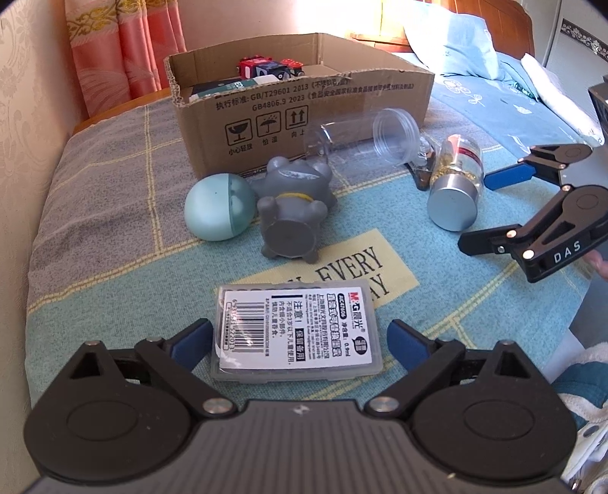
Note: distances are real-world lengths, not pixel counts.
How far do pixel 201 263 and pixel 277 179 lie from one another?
74 mm

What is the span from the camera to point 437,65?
0.833m

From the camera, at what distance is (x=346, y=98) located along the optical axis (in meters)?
0.211

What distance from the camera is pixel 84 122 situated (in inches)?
12.95

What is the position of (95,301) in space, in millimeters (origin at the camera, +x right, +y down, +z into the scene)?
(-141, 32, 156)

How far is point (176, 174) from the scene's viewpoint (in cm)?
23.1

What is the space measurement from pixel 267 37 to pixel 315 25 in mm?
895

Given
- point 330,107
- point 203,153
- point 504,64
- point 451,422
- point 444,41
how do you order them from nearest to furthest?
point 451,422
point 203,153
point 330,107
point 444,41
point 504,64

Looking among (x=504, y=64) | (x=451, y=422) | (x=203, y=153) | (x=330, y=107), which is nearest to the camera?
(x=451, y=422)

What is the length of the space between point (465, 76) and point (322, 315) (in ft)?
4.183

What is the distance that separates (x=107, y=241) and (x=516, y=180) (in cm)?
36.8

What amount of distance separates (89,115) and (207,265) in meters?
0.513

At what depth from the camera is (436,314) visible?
0.159 metres

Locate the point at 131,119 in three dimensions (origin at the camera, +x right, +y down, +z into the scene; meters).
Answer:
(-0.228, -0.182, 0.301)

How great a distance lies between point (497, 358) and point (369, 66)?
14.71 inches

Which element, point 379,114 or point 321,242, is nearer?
point 321,242

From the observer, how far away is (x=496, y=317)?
156 mm

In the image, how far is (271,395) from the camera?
0.132m

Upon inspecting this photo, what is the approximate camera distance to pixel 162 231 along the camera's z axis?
7.65 inches

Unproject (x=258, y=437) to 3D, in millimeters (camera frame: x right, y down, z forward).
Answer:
(-9, 38, 49)

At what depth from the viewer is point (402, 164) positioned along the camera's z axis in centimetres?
25.0

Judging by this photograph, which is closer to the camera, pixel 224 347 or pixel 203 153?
pixel 224 347

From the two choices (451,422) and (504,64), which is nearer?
(451,422)
